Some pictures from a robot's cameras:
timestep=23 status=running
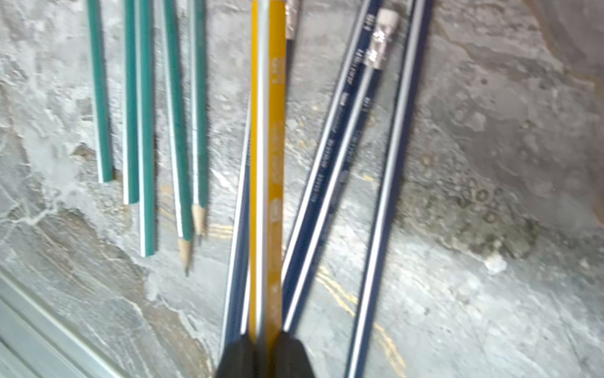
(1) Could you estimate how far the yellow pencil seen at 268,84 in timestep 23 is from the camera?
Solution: The estimated depth of the yellow pencil seen at 268,84 in timestep 23 from the camera is 0.082 metres.
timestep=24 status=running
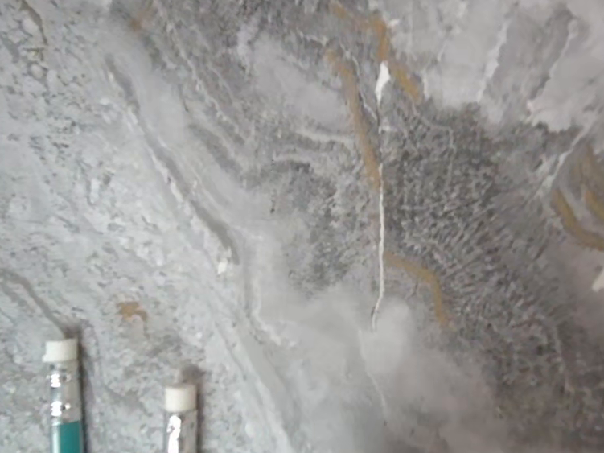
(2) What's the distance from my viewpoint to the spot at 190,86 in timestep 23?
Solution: The spot at 190,86 in timestep 23 appears at a camera distance of 0.182 metres.
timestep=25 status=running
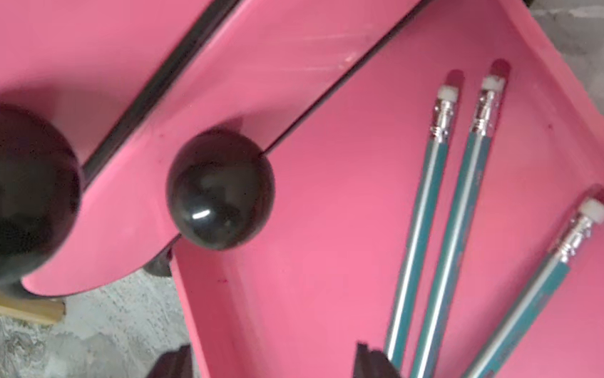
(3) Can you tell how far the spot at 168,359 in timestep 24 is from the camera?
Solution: The photo places the spot at 168,359 in timestep 24 at a depth of 0.136 metres.
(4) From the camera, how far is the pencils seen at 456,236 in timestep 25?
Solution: Looking through the camera, the pencils seen at 456,236 in timestep 25 is about 0.179 metres away.
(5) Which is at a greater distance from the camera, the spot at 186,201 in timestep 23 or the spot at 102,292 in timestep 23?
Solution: Between the spot at 186,201 in timestep 23 and the spot at 102,292 in timestep 23, the one lying at greater depth is the spot at 102,292 in timestep 23.
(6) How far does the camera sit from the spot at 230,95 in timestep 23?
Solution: The range from the camera to the spot at 230,95 in timestep 23 is 0.176 metres.
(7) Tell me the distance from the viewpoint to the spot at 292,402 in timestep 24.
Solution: Looking through the camera, the spot at 292,402 in timestep 24 is about 0.122 metres away.
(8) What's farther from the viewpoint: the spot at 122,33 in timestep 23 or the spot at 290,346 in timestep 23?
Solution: Of the spot at 122,33 in timestep 23 and the spot at 290,346 in timestep 23, the one sitting further away is the spot at 122,33 in timestep 23.
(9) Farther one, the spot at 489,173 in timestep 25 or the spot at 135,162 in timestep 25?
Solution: Of the pair the spot at 489,173 in timestep 25 and the spot at 135,162 in timestep 25, the one farther out is the spot at 489,173 in timestep 25.
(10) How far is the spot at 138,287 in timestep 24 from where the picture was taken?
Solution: The distance between the lens and the spot at 138,287 in timestep 24 is 0.141 metres.
